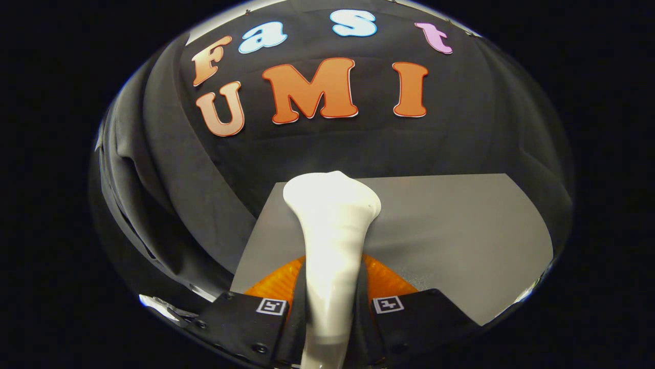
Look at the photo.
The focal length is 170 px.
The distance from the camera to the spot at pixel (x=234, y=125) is 66.1 centimetres.
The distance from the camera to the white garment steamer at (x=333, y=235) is 11.8 centimetres.
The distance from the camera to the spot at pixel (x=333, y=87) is 57.0 centimetres.
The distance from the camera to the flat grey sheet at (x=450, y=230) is 16.6 centimetres.
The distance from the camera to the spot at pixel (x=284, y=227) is 19.9 centimetres.
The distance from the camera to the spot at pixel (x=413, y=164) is 80.1 centimetres.
